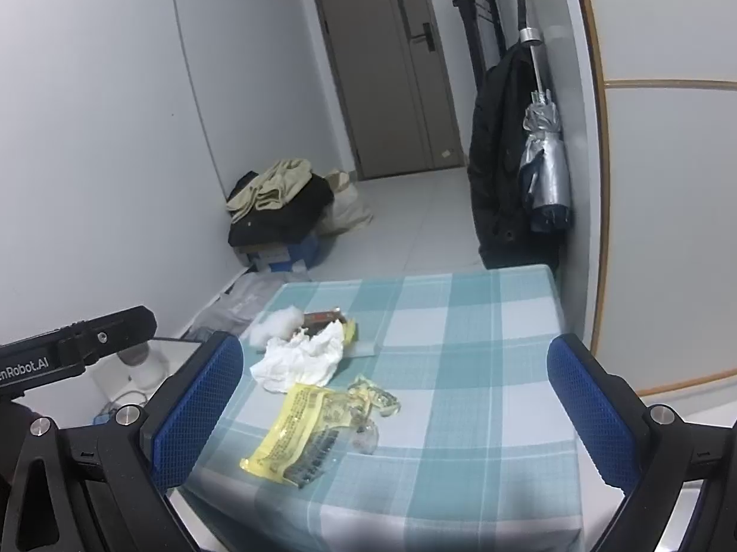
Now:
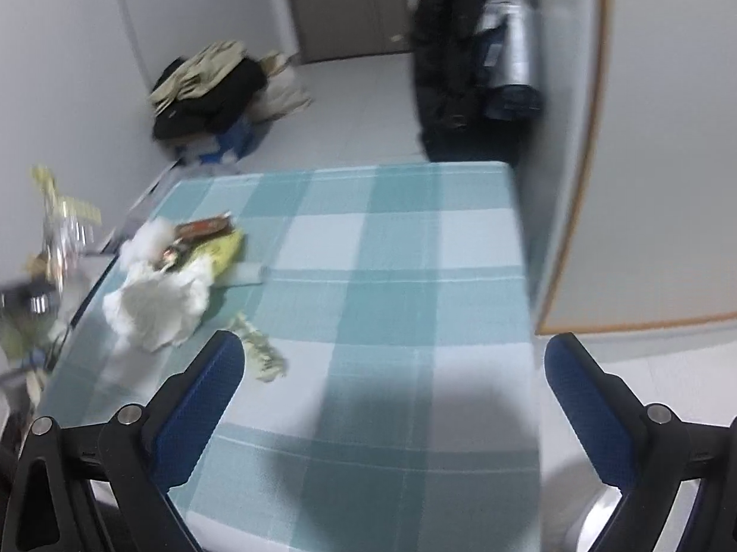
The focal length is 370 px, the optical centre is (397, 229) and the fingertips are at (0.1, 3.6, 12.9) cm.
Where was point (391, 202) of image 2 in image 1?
[465, 298]
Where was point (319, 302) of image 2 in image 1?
[421, 365]
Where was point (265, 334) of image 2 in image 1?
[382, 387]
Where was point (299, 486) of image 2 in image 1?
[413, 477]
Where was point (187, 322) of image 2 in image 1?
[322, 381]
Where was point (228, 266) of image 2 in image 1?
[349, 344]
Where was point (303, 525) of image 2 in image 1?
[416, 501]
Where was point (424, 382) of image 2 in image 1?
[497, 407]
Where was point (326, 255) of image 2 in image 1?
[422, 335]
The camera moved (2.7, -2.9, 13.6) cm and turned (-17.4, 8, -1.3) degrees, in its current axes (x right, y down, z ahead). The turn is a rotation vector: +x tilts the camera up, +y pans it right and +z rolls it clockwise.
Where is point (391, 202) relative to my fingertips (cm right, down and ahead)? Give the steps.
Same point in image 1: (465, 298)
Lens distortion: too large to triangulate
Estimated depth ≈ 35.3 cm
Right of the camera = (x - centre x) × depth / focal length = (391 - 397) × 35.3 / 370 = -0.6 cm
Down from the camera = (y - centre y) × depth / focal length = (202 - 229) × 35.3 / 370 = -2.6 cm
From the fingertips = (right, down, depth) - fingertips = (-0.6, -2.6, 35.3) - (0.1, 3.6, 12.9) = (-0.7, -6.2, 22.4) cm
If I closed now, would that point be between the fingertips? no
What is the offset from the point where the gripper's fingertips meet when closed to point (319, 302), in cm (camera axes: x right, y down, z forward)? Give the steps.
Same point in image 1: (421, 365)
Lens distortion: too large to triangulate
Estimated depth ≈ 27.5 cm
Right of the camera ≈ -5.9 cm
Down from the camera ≈ 5.6 cm
From the fingertips = (right, down, depth) - fingertips = (-5.9, 5.6, 27.5) - (0.1, 3.6, 12.9) = (-6.0, 2.0, 14.6) cm
If I closed now, would that point be between the fingertips? no
